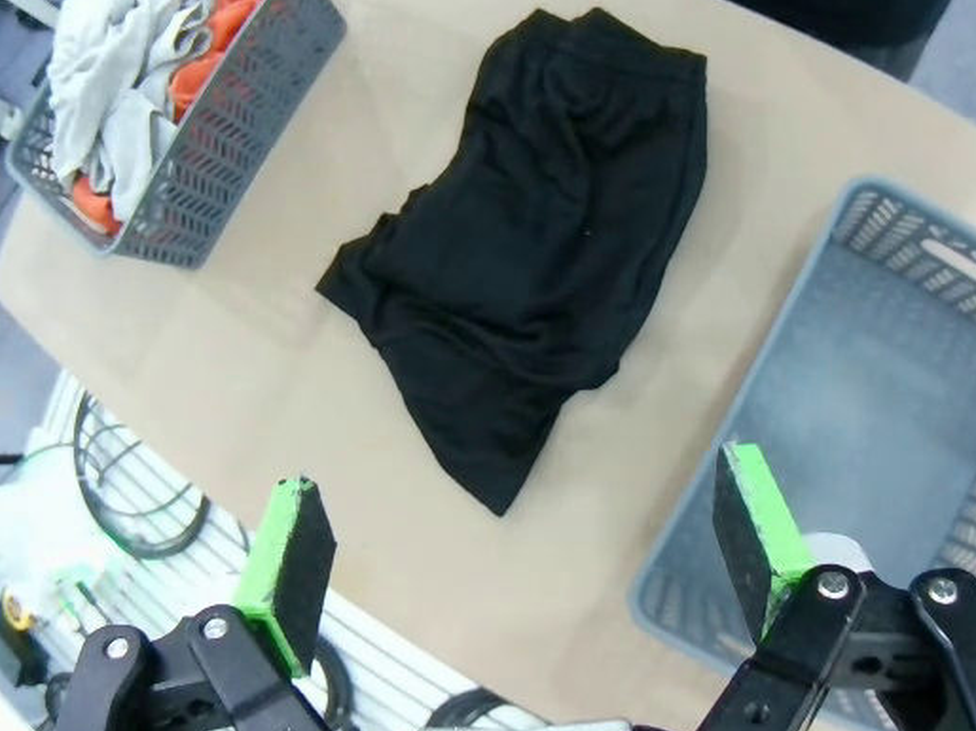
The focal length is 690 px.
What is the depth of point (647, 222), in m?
0.501
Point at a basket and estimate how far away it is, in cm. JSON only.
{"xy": [245, 105], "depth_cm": 52.0}
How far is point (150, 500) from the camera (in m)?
0.715
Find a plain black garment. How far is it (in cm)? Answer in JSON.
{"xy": [503, 294], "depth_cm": 49.1}
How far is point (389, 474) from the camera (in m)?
0.532
